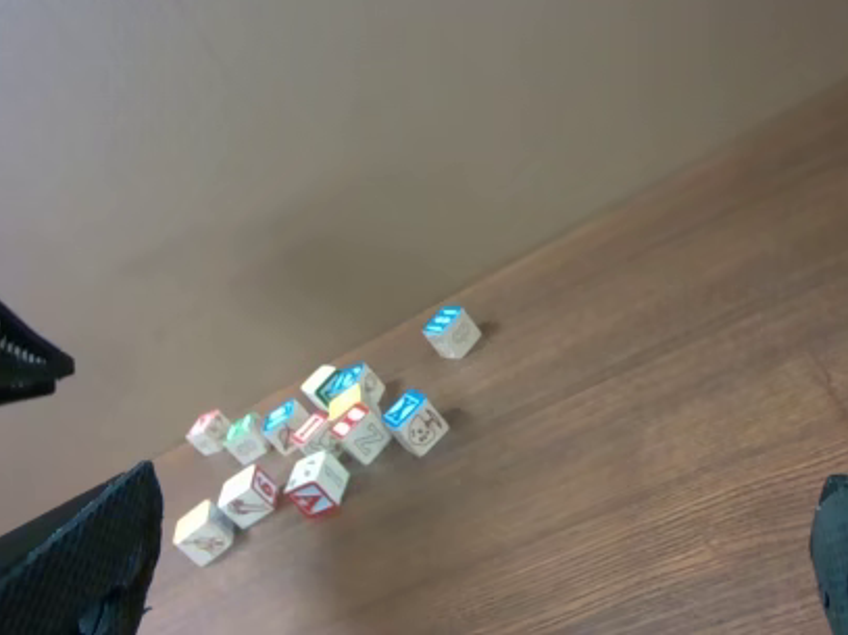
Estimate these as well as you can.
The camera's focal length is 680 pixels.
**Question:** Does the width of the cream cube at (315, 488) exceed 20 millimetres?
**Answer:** Yes

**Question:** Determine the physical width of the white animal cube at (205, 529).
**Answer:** Roughly 4 centimetres

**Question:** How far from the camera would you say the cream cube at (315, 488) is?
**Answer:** Roughly 47 centimetres

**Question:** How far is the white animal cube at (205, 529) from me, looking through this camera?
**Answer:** Roughly 51 centimetres

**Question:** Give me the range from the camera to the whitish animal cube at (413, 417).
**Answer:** Roughly 46 centimetres

